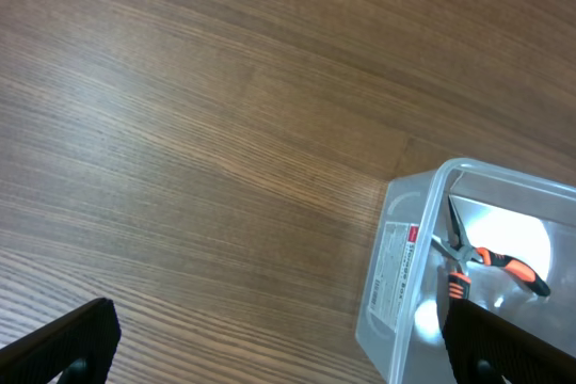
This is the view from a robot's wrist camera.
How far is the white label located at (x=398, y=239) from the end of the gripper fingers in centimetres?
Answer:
approx. 20.4 cm
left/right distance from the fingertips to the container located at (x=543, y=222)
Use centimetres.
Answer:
27.7 cm right
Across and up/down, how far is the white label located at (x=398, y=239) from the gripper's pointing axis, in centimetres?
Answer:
9.2 cm right; 8.3 cm down
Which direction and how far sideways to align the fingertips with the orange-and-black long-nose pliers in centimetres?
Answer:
17.0 cm right
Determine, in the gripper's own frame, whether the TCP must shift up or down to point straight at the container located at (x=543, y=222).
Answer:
down
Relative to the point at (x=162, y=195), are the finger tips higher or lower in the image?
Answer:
lower
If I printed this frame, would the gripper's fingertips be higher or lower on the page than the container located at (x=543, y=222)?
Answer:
lower
